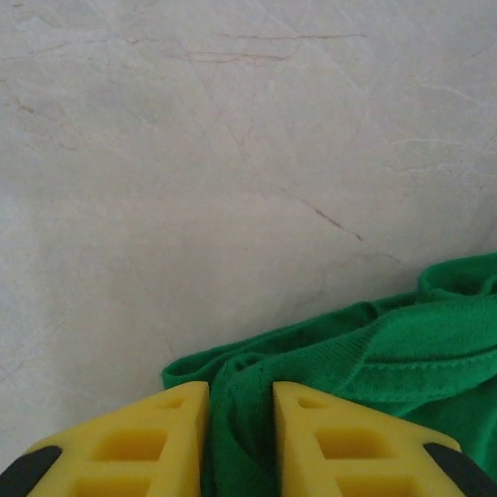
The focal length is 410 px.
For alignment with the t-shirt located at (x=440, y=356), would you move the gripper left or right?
Right for the t-shirt located at (x=440, y=356).
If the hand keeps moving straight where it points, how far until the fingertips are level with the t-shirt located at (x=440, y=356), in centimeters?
Approximately 0.5 centimeters.
